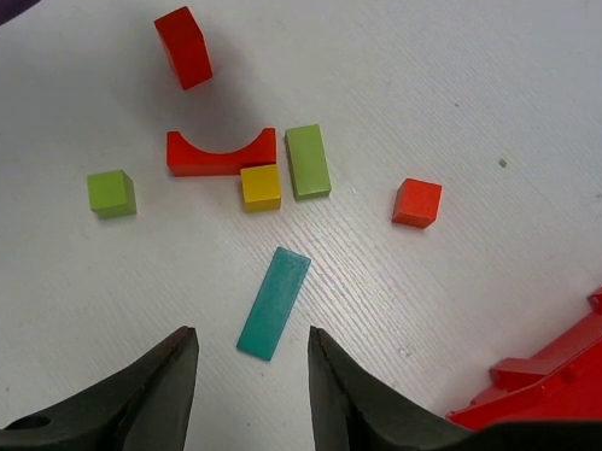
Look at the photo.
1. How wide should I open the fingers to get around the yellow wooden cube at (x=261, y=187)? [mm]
I'd estimate 27 millimetres.
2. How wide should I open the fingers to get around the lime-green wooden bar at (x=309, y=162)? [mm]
I'd estimate 27 millimetres.
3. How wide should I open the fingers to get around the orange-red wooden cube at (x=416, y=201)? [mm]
I'd estimate 29 millimetres.
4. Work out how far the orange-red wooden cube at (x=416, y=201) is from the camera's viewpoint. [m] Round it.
Roughly 0.32 metres from the viewpoint.
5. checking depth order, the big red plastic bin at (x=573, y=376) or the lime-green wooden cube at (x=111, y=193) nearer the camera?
The big red plastic bin is nearer.
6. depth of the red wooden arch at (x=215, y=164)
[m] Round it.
Approximately 0.33 metres.
